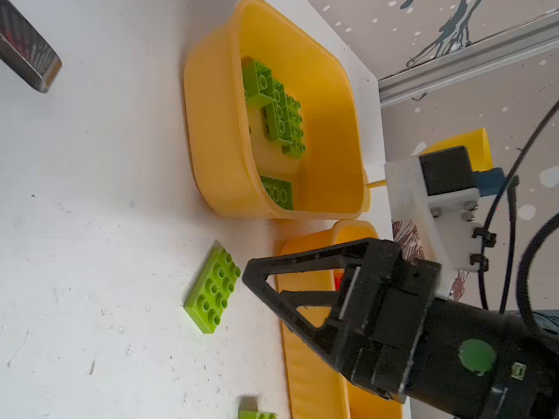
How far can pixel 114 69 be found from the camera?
27.4 centimetres

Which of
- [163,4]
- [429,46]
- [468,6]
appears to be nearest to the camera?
[163,4]

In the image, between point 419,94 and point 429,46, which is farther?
point 419,94

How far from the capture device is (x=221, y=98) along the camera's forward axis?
301mm

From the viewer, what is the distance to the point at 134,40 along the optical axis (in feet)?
0.970

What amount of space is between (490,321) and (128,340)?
0.205 m

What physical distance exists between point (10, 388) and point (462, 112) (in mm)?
860

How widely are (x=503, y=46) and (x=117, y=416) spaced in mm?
851

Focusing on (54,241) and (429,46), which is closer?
(54,241)

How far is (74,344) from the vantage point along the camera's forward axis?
0.208 metres

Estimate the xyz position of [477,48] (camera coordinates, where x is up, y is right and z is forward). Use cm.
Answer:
(25.9, 33.2, 84.0)

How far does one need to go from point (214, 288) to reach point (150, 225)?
0.243 ft

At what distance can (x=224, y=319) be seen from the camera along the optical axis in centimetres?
33.4

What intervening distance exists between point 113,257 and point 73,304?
4.1cm

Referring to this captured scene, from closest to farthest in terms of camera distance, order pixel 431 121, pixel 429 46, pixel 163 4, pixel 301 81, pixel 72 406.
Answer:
pixel 72 406 < pixel 163 4 < pixel 301 81 < pixel 429 46 < pixel 431 121

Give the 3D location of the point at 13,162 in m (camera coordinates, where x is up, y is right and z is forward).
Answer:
(0.025, -0.145, 0.195)

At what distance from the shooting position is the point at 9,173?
0.192 meters

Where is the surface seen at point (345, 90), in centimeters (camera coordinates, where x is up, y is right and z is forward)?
(12.3, 6.7, 49.9)

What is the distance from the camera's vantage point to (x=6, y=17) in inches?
7.58

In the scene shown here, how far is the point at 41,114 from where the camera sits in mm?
216

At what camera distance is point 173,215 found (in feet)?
0.986

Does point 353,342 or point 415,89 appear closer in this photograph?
point 353,342

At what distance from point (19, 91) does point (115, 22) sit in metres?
0.101
